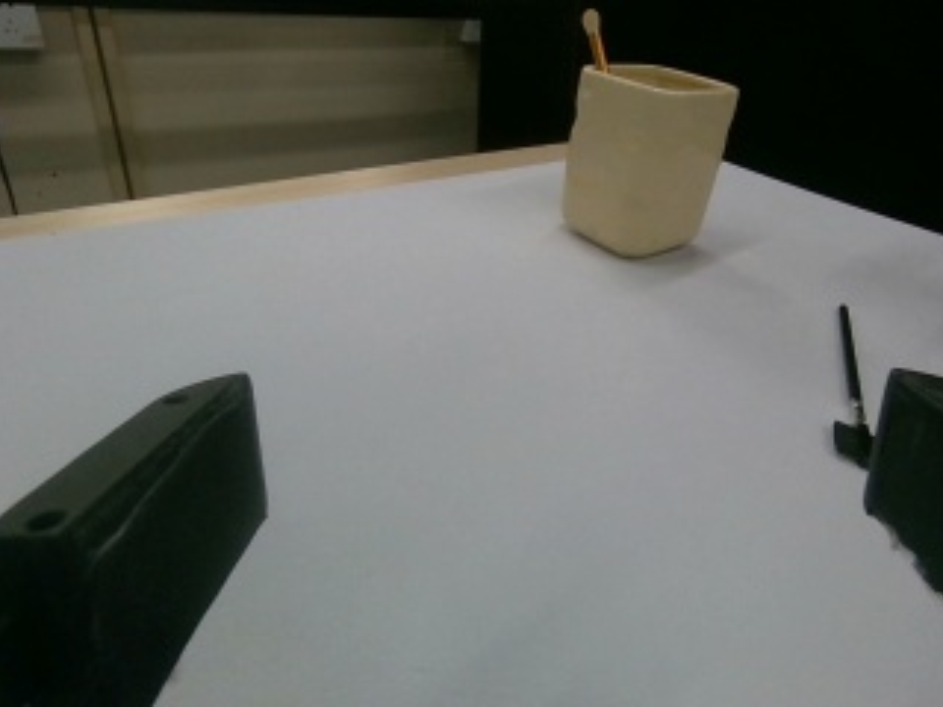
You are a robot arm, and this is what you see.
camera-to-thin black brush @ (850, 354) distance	34.7 cm
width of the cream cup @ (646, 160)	9.8 cm
